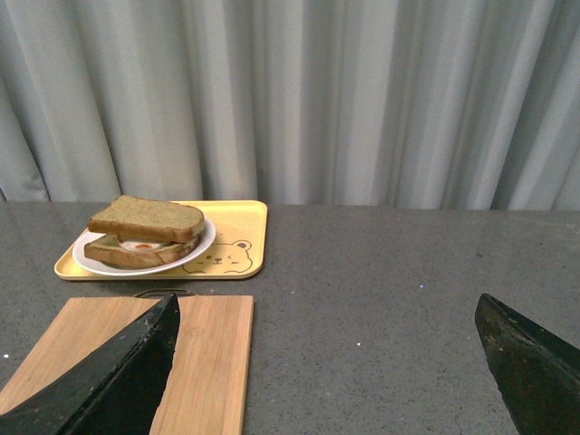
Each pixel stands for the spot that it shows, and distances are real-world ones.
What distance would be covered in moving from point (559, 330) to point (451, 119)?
383 millimetres

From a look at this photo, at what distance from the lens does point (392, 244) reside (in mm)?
608

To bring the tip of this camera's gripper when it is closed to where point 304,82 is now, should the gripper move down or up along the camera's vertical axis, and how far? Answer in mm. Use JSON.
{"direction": "up", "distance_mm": 263}

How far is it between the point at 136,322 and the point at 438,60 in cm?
67.2

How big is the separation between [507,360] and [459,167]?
70.7 cm

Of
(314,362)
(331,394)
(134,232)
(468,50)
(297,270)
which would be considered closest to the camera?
(331,394)

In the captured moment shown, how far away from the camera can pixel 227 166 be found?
707 mm

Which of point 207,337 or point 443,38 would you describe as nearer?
point 207,337

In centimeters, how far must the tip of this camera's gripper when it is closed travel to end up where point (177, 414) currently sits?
30.7

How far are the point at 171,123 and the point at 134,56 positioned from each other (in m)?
0.122

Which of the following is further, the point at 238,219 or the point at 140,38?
the point at 238,219

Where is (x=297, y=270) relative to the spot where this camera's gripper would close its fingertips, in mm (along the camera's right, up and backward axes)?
(3, -51, -445)

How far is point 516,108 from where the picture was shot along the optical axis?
2.058 feet

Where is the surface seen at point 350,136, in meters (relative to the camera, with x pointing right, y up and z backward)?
(0.113, 0.162, -0.684)

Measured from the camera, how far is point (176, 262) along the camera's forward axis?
49.5 cm

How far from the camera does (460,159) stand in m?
0.710

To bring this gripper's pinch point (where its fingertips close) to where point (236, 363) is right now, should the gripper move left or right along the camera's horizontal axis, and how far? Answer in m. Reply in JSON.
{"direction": "left", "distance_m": 0.066}

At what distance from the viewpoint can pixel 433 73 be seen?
62.6 cm

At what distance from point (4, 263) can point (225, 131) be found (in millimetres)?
423

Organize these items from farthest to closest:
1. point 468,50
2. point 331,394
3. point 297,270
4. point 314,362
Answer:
point 468,50, point 297,270, point 314,362, point 331,394

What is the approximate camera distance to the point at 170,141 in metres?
0.672

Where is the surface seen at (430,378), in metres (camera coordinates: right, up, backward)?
(0.149, -0.168, -0.384)

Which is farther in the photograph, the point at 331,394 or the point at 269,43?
the point at 269,43

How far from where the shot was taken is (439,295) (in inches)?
19.49

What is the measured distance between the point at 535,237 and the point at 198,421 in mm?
611

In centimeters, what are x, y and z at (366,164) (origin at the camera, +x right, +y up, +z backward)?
(14.7, 11.1, -70.0)

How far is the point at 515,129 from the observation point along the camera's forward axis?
68.0 cm
